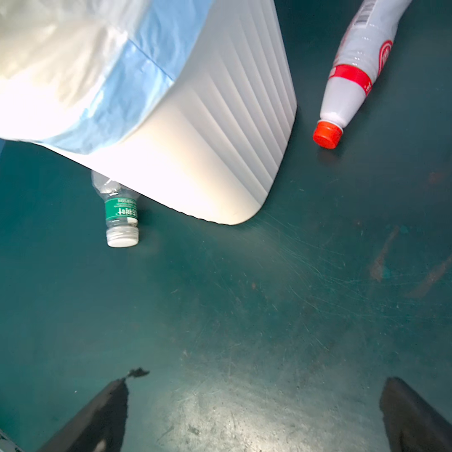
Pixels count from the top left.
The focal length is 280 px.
If someone at the camera is told to take the rightmost of the two, which do they pick, the red cap at x=327, y=135 or the green-labelled bottle at x=122, y=214?
the red cap
If the green-labelled bottle at x=122, y=214 and the red cap at x=327, y=135 swapped places, which way would the red cap at x=327, y=135 have to move across the image, right or left?
left
